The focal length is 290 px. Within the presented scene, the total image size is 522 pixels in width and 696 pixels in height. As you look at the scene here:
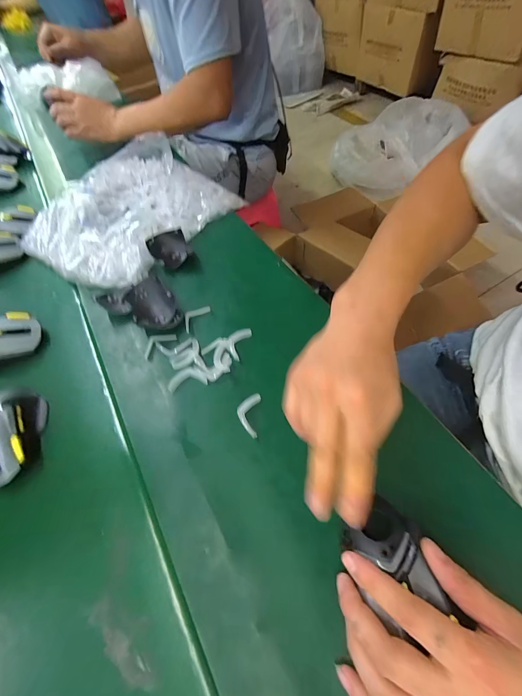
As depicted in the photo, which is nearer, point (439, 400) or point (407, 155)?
point (439, 400)

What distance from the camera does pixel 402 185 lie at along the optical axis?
5.166 feet

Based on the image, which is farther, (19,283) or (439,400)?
(19,283)

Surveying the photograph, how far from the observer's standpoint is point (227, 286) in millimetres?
448

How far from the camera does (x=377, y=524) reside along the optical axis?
0.249 meters

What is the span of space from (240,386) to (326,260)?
74.4 centimetres

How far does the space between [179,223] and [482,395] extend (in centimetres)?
51.0

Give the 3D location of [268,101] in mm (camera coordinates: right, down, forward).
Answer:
(19, -635, 761)

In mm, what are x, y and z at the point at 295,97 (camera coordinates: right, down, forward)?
(258, -1848, 2176)

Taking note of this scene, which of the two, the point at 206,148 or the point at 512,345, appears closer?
the point at 512,345

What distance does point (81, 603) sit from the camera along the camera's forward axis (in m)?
0.551

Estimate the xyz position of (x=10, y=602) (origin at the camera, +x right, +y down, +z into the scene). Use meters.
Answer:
(-0.429, 0.435, 0.504)

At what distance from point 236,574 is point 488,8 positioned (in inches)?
86.27

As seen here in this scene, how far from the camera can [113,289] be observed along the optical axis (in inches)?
17.38

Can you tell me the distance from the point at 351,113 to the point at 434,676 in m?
2.782

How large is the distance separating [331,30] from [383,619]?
2.831m

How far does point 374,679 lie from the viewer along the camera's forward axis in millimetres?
196

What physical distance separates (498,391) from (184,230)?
1.648 ft

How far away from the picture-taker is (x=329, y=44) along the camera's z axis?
202.1 cm

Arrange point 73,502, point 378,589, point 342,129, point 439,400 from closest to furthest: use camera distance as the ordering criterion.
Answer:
1. point 378,589
2. point 439,400
3. point 73,502
4. point 342,129

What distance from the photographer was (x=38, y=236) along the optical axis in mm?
494

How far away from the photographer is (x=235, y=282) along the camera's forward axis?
45.2 cm

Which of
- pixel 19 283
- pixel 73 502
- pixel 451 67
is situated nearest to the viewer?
pixel 19 283
